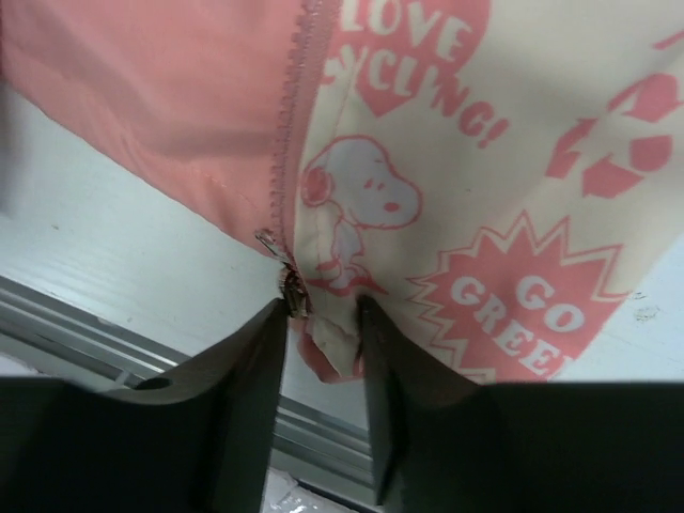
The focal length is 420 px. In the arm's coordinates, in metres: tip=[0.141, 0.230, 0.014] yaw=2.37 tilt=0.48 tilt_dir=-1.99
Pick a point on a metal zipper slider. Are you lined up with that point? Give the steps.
Metal zipper slider: pixel (289, 289)
Spot straight below the gripper: (324, 309)
Error right in the image ≈ -0.010 m
Error up in the image ≈ 0.011 m
Image right, in the arm's axes = (cos(yaw), sin(yaw)) = (cos(2.37), sin(2.37)) = (-0.717, 0.697)
Image up, in the arm's axes = (-sin(yaw), cos(yaw)) = (-0.697, -0.717)
Move = error right * image right + error up * image up = -0.010 * (-0.717, 0.697) + 0.011 * (-0.697, -0.717) = (0.000, -0.015) m
New position = tip + move = (0.141, 0.230) + (0.000, -0.015) = (0.141, 0.215) m
Length of the move = sqrt(0.000^2 + (-0.015)^2) = 0.015 m
Lined up (within 0.02 m)? 0.015 < 0.02, so yes
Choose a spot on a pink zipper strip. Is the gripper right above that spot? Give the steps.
Pink zipper strip: pixel (294, 118)
Spot straight below the gripper: (324, 309)
Error right in the image ≈ -0.005 m
Error up in the image ≈ 0.066 m
Image right, in the arm's axes = (cos(yaw), sin(yaw)) = (cos(2.37), sin(2.37)) = (-0.717, 0.697)
Image up, in the arm's axes = (-sin(yaw), cos(yaw)) = (-0.697, -0.717)
Move = error right * image right + error up * image up = -0.005 * (-0.717, 0.697) + 0.066 * (-0.697, -0.717) = (-0.042, -0.051) m
New position = tip + move = (0.141, 0.230) + (-0.042, -0.051) = (0.099, 0.179) m
Length of the move = sqrt((-0.042)^2 + (-0.051)^2) = 0.066 m
Lined up (within 0.02 m)? 0.066 >= 0.02, so no
